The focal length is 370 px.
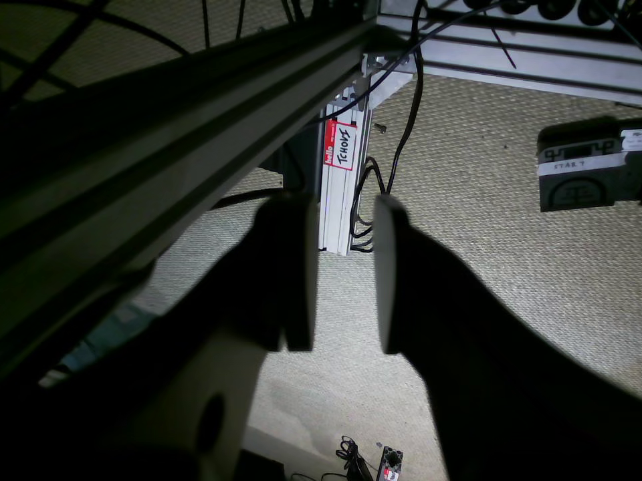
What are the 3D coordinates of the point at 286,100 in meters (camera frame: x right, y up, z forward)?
(-0.023, 0.093, 0.246)

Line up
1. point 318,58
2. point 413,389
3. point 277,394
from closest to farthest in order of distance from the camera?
point 318,58
point 413,389
point 277,394

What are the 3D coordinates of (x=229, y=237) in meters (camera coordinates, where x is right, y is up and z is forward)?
(-0.207, 0.007, 0.847)

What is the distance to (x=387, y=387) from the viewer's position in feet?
3.296

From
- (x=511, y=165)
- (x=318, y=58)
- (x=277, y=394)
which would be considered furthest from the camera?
(x=277, y=394)

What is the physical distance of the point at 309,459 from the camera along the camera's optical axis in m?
1.510

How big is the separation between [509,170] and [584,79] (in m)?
0.162

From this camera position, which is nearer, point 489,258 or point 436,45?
point 436,45

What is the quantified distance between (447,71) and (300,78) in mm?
268

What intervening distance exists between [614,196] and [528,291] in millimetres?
228

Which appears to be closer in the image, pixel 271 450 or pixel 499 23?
pixel 499 23

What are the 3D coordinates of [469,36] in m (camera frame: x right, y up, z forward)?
(0.172, 0.238, 0.416)

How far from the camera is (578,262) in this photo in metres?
0.582

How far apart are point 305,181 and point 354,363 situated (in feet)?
1.925

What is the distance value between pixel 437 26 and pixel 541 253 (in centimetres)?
40.1

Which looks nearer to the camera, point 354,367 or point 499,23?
point 499,23

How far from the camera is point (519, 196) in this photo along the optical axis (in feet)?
1.821

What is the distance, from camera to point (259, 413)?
1400 mm

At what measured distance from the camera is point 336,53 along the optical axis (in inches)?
12.86

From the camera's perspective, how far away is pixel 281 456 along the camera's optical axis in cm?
158.6

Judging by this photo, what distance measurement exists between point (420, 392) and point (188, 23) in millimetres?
979

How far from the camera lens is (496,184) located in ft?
1.826

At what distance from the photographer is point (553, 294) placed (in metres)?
0.632
